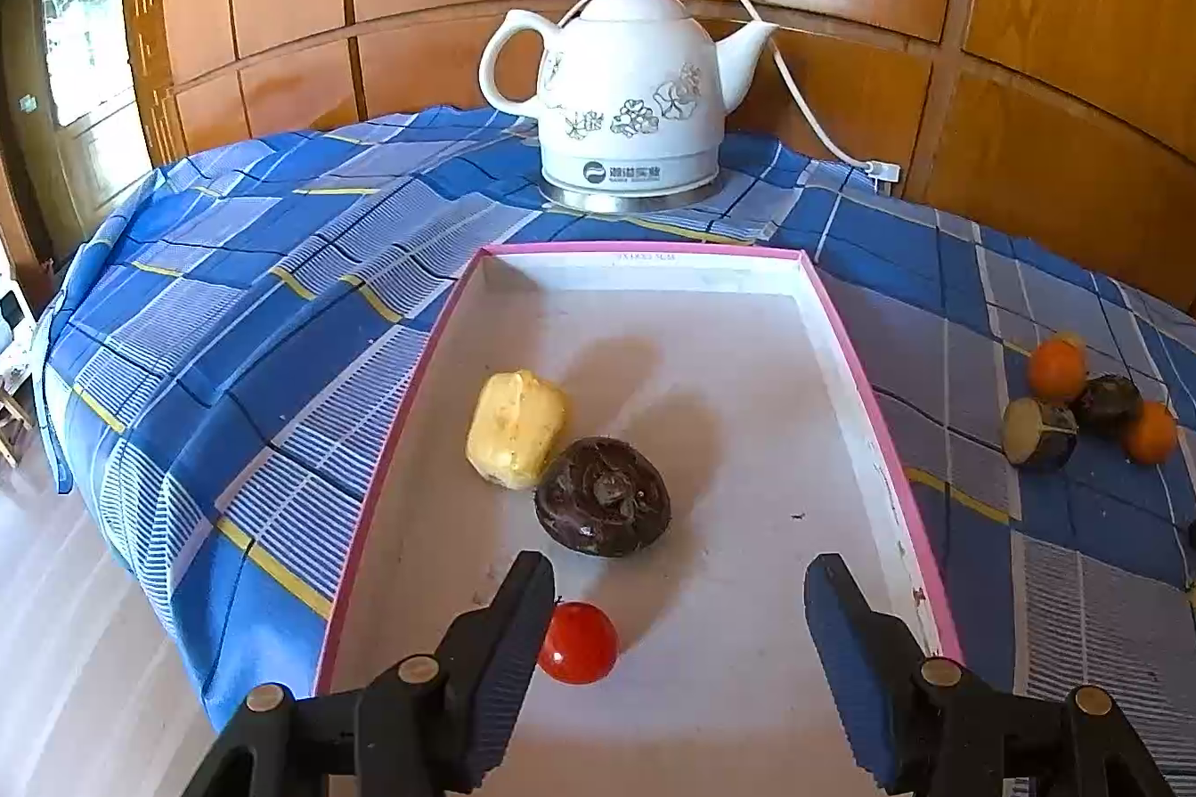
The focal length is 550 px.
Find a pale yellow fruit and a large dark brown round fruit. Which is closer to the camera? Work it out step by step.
Pale yellow fruit: at (520, 414), depth ≈ 20.0 cm
Large dark brown round fruit: at (599, 499), depth ≈ 17.8 cm
Compare the depths: 17.8 < 20.0
Closer to the camera: large dark brown round fruit
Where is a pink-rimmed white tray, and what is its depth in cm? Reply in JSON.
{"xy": [688, 792], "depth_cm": 13.4}
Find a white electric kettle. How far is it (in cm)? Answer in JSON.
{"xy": [634, 97], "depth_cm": 33.2}
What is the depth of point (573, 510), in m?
0.18
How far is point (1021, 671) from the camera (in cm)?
16.0
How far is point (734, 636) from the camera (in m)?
0.17
